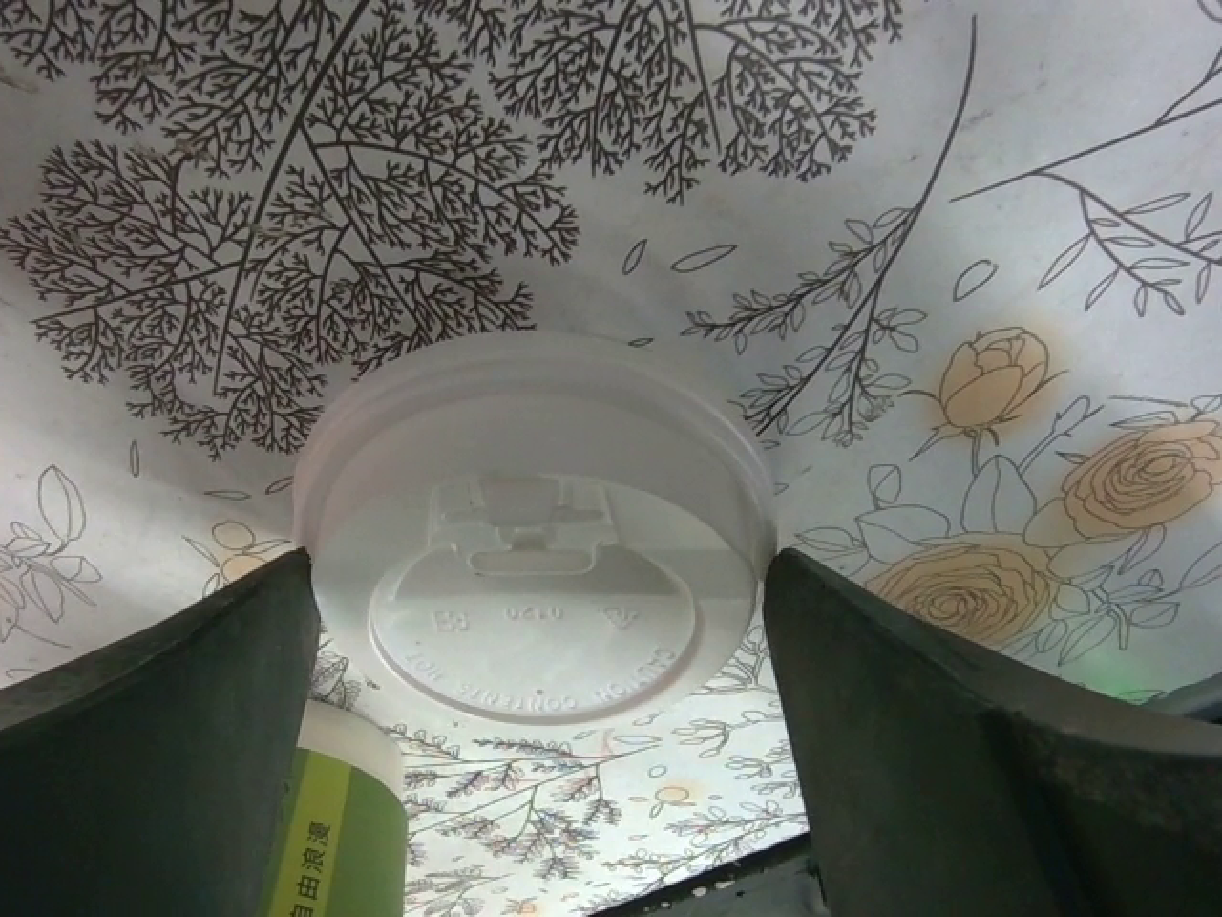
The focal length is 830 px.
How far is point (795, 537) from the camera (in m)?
0.155
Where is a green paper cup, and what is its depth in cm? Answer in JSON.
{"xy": [344, 826], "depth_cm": 18.4}
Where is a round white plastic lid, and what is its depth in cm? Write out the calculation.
Location: (535, 526)
Endpoints: (309, 550), (768, 511)
Size in the image = √((768 - 309)² + (550 - 511)²) = 461 px
Physical size ≈ 7.5 cm
Depth = focal length · physical size / size in the image = 830 · 7.5 / 461 = 13.5 cm
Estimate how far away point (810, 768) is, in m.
0.124
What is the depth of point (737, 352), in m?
0.128
